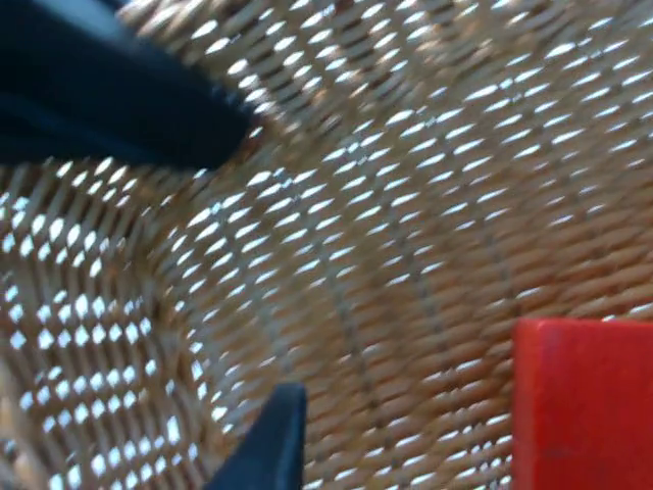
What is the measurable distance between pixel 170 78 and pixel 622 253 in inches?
5.67

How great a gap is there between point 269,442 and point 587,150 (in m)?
0.154

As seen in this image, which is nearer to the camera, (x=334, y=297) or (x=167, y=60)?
(x=167, y=60)

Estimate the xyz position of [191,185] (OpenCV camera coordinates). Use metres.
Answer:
(-0.046, -0.026, 0.212)

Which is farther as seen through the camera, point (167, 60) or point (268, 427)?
point (167, 60)

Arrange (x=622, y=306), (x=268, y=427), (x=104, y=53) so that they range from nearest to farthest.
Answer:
(x=268, y=427) < (x=104, y=53) < (x=622, y=306)

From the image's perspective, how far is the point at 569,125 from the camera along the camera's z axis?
0.201 meters

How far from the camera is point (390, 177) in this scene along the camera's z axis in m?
0.207

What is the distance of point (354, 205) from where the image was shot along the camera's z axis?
0.208m

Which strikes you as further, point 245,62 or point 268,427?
point 245,62

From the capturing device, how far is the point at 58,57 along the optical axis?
0.144 m

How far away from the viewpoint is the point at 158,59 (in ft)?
0.512

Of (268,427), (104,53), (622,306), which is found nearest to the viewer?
(268,427)

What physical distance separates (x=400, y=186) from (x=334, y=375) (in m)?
0.066

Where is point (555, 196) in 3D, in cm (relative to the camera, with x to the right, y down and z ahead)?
(7.4, -2.1, 20.0)

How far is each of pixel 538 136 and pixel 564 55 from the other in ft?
0.087

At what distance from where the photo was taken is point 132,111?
16.3cm

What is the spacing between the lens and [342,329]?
205 mm

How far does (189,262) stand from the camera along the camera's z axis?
0.694ft

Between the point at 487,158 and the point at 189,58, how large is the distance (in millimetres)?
99

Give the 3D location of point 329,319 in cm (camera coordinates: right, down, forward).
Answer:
(0.1, 1.9, 20.6)

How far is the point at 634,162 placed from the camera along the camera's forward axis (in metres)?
0.197

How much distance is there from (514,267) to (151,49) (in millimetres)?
125
